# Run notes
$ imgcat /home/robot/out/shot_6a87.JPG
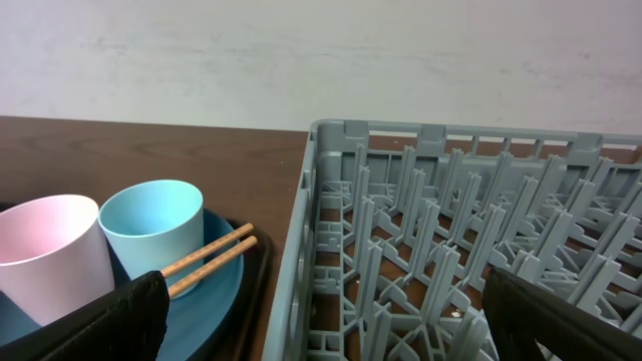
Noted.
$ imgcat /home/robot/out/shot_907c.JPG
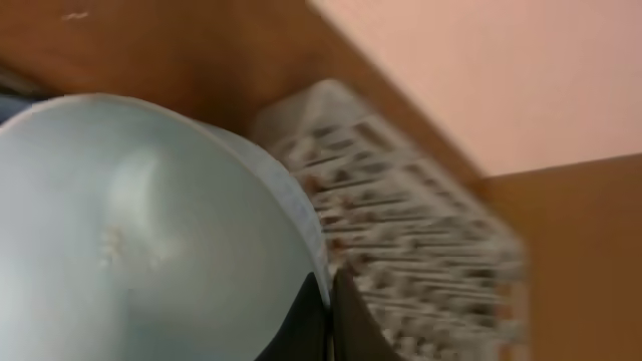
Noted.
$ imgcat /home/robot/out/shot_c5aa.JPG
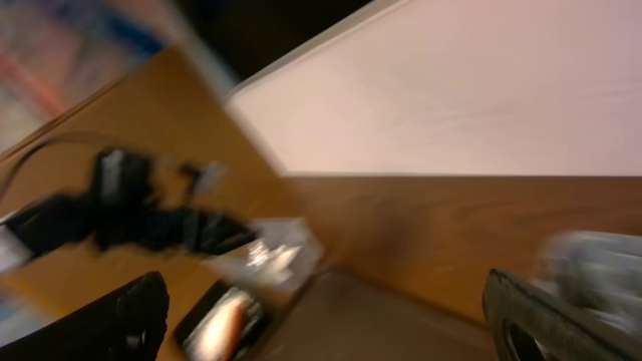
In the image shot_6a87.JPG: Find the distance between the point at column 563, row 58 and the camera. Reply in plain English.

From the look of it, the point at column 563, row 58 is 50.9 cm from the camera.

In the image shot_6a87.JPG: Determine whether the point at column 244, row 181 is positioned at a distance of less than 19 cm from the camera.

no

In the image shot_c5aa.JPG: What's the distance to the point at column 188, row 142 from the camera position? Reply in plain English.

The z-distance from the camera to the point at column 188, row 142 is 110.1 cm.

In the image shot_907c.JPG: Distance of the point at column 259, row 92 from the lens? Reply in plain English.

The distance from the camera to the point at column 259, row 92 is 38.3 cm.

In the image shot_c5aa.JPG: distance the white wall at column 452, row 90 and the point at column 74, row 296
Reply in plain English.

Straight-line distance, the white wall at column 452, row 90 to the point at column 74, row 296: 112.3 cm.

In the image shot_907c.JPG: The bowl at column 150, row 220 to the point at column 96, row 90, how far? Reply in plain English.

The distance separating the bowl at column 150, row 220 and the point at column 96, row 90 is roughly 20.3 cm.

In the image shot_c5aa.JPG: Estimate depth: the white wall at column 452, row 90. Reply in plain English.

The depth of the white wall at column 452, row 90 is 54.5 cm.

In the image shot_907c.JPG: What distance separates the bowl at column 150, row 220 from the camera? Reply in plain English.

Relative to the camera, the bowl at column 150, row 220 sits at a depth of 12.9 cm.

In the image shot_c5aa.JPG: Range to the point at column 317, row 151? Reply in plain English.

The camera is separated from the point at column 317, row 151 by 100.1 cm.

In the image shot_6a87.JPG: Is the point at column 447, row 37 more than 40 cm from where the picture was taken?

yes

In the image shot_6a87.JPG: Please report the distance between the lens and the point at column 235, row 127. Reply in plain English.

Measured from the camera, the point at column 235, row 127 is 60.9 cm away.

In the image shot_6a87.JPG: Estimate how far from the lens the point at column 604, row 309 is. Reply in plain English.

Looking through the camera, the point at column 604, row 309 is about 27.5 cm away.

